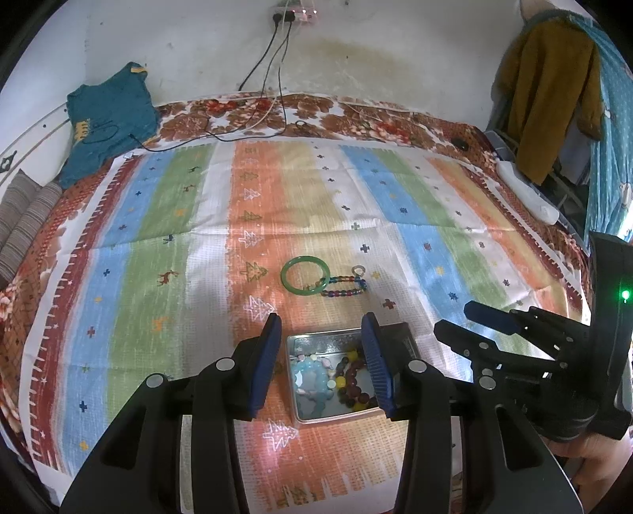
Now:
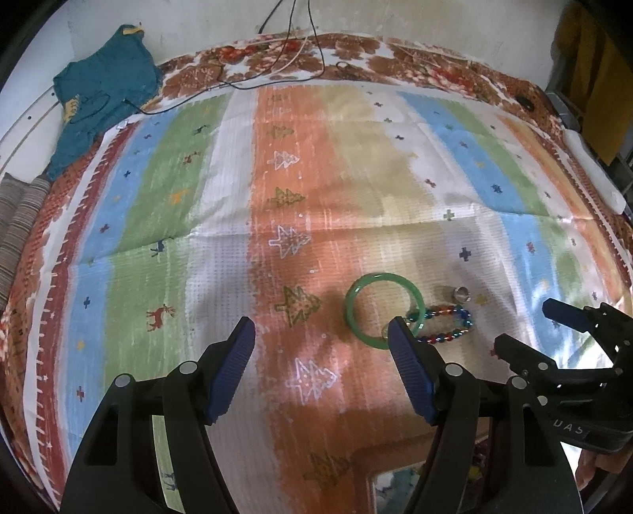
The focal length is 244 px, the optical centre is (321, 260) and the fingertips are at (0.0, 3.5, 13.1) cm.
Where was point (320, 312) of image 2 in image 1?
[266, 276]
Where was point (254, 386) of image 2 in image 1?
[225, 310]
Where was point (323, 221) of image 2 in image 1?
[272, 229]
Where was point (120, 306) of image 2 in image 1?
[137, 273]
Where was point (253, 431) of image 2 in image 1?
[221, 335]
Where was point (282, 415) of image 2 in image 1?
[240, 325]
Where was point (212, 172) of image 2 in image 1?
[203, 198]
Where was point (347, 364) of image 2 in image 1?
[281, 303]
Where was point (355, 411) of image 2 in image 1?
[285, 329]
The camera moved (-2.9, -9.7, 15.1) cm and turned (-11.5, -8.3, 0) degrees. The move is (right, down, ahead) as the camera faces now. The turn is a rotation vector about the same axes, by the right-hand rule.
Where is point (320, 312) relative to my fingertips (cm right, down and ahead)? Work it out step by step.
In image 1: (266, 276)
Lens distortion: small
Without the rotation = (266, 276) rotated by (11.5, 8.3, 0) degrees = (302, 227)
Shift in y = 227 − 312 = -85 px
Pixels from centre = 227 − 260 = -33 px
Depth = (focal length × move down − pixels from centre × move ahead) / shift = (244 × (-9.7) − (-33) × 15.1) / (-85) = (-2366.8 − (-498.3)) / (-85) = -1868.5 / (-85) = 22.0 cm
Right of the camera = (x − centre x) × depth / focal length = (320 − 321) × 22.0 / 244 = -0.1 cm
Down from the camera = (y − centre y) × depth / focal length = (312 − 260) × 22.0 / 244 = 4.7 cm
From the fingertips = (right, down, depth) − fingertips = (-0.1, 4.7, 22.0) − (0.0, 3.5, 13.1) = (-0.1, 1.2, 8.9) cm
Between the fingers? no
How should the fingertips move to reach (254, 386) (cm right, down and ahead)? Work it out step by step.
In image 1: (225, 310)
Lens distortion: too large to triangulate
Estimated depth ≈ 17.1 cm
Right of the camera ≈ -5.3 cm
Down from the camera ≈ 10.1 cm
From the fingertips = (right, down, depth) − fingertips = (-5.3, 10.1, 17.1) − (0.0, 3.5, 13.1) = (-5.3, 6.6, 4.0) cm
Between the fingers? no
